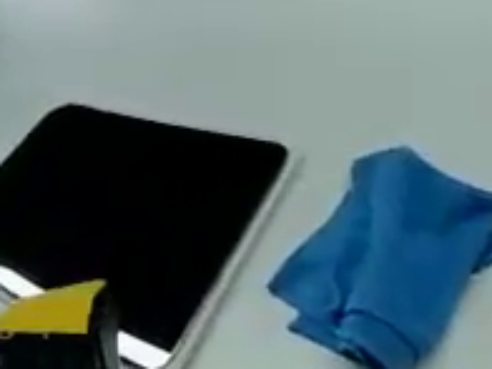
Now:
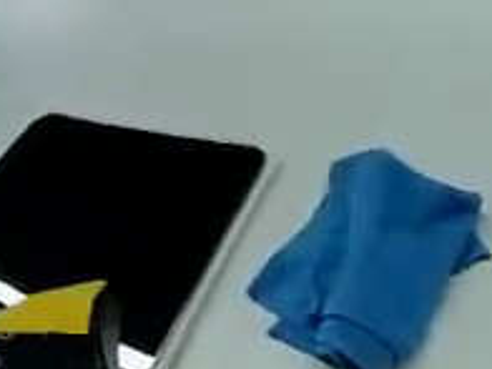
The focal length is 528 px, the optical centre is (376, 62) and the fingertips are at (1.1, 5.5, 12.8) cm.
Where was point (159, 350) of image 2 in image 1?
[178, 342]
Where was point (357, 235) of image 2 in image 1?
[379, 233]
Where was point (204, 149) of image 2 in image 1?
[225, 143]
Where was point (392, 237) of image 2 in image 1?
[415, 235]
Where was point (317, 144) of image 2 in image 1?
[339, 142]
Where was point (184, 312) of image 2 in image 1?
[204, 305]
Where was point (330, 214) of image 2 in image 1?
[352, 210]
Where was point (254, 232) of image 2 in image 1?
[276, 227]
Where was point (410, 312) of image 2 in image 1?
[429, 309]
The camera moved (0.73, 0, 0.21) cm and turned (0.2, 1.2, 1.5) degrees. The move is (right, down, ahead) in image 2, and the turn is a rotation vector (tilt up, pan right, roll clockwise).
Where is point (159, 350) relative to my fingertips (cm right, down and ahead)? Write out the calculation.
Same point in image 1: (178, 342)
Lens distortion: too large to triangulate
Depth by eye ~ 19.9 cm
Right of the camera ~ -9.8 cm
Down from the camera ~ 13.1 cm
Offset = (right, down, depth) - fingertips = (-9.8, 13.1, 19.9) - (1.1, 5.5, 12.8) = (-10.9, 7.6, 7.1) cm
Between the fingers? no
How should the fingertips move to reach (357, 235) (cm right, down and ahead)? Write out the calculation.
Same point in image 1: (379, 233)
Lens distortion: too large to triangulate
Depth by eye ~ 22.3 cm
Right of the camera ~ -0.8 cm
Down from the camera ~ 7.6 cm
Offset = (right, down, depth) - fingertips = (-0.8, 7.6, 22.3) - (1.1, 5.5, 12.8) = (-1.9, 2.1, 9.5) cm
Between the fingers? no
